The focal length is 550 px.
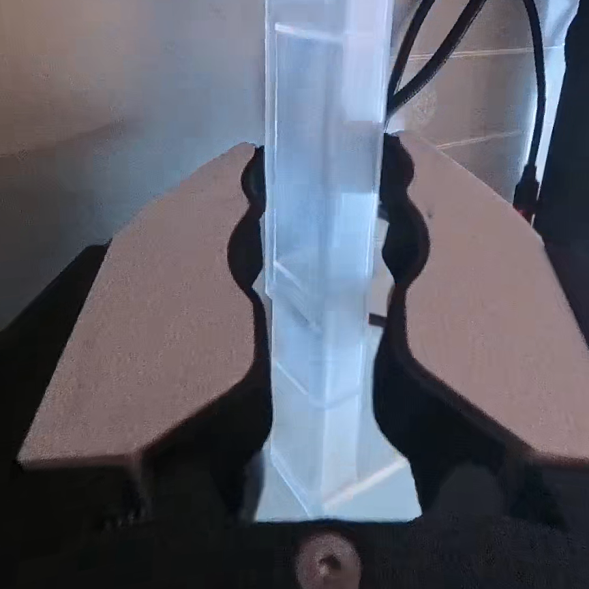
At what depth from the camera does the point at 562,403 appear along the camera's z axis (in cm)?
7.0

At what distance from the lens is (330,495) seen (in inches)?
6.94

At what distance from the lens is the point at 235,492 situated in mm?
199

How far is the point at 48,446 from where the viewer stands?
2.77 inches

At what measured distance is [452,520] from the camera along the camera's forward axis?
5.9cm

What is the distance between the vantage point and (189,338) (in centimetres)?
8.1

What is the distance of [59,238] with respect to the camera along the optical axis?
0.475ft

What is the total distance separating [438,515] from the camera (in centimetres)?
6.2

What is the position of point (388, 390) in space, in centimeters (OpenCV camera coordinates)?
(1.4, 1.2, 8.1)

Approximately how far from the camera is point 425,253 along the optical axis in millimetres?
91

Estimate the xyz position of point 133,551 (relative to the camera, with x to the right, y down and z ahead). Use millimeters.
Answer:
(-14, 22, 58)

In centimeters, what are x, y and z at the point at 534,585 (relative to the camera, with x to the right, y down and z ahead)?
(2.1, 2.5, 5.3)
